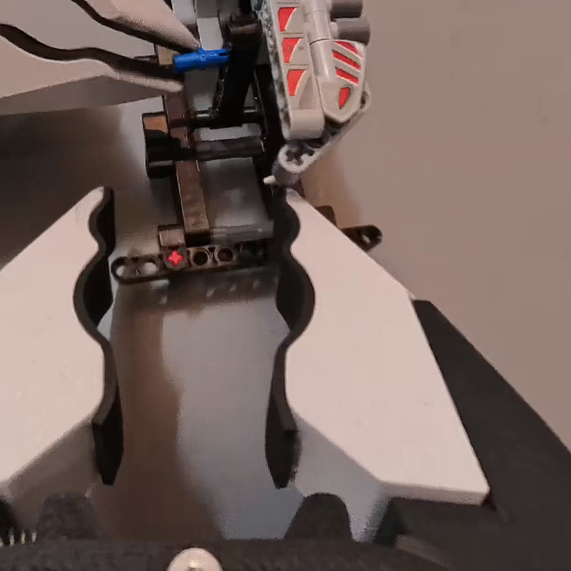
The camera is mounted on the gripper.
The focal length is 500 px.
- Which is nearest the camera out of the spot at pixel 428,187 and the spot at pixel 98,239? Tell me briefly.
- The spot at pixel 98,239, I think.
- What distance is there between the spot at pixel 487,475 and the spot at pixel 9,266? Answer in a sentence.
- That's roughly 8.6 cm.
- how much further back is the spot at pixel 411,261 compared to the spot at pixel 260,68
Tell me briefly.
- Estimated 5.3 cm.
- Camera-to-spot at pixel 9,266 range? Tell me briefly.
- Somewhere near 9.0 cm.
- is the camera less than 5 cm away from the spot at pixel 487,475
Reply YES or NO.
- NO.
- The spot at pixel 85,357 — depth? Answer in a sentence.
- The depth is 7.6 cm.
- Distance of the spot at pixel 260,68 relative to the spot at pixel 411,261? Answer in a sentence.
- I'd say 8.9 cm.
